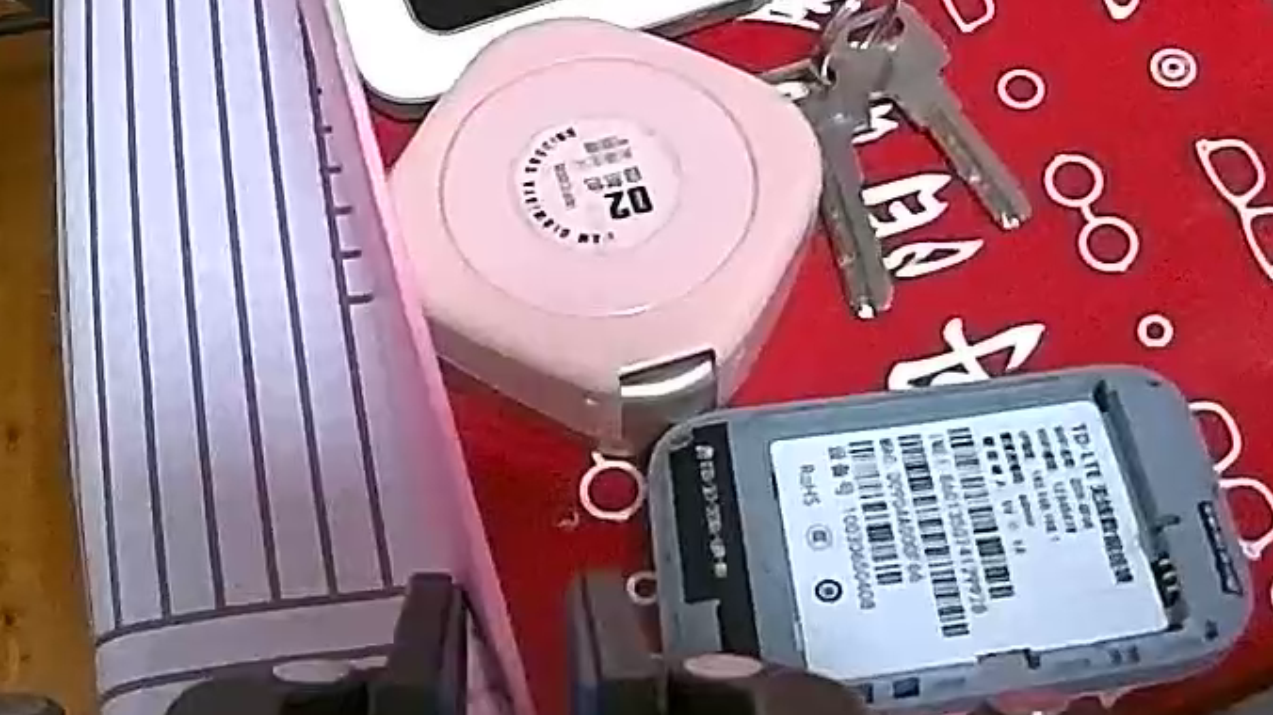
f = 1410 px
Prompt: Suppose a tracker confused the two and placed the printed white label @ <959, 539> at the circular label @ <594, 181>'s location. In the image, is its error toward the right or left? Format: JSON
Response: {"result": "left"}

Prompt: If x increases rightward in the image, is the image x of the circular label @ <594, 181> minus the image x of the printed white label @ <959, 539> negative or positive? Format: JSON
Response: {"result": "negative"}

